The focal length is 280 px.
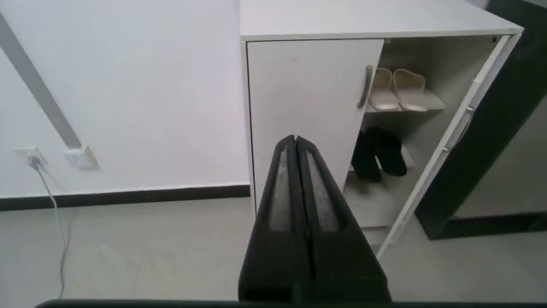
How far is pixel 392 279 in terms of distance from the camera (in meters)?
0.908

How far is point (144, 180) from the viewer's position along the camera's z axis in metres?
1.013

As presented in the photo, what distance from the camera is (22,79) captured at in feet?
2.345

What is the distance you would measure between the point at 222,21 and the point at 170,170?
549mm

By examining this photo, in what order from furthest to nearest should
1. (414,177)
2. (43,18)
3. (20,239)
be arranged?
(20,239)
(414,177)
(43,18)

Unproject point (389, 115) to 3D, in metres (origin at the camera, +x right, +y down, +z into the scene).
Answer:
(0.376, -0.132, 0.912)

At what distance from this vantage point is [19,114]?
0.796 metres

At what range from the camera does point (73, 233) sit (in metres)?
1.000

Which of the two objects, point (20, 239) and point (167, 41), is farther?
point (20, 239)

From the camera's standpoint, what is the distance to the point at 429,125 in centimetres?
72.8

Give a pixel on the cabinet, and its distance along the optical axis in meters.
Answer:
(298,94), 0.516 meters

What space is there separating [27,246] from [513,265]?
5.476 ft

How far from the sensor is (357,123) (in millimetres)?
583

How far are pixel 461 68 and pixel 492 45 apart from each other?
85 mm

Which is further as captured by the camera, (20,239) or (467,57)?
(20,239)

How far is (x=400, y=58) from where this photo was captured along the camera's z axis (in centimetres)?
78.5

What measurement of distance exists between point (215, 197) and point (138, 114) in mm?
425

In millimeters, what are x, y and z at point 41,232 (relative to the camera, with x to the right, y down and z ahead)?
(-832, 272, 1001)
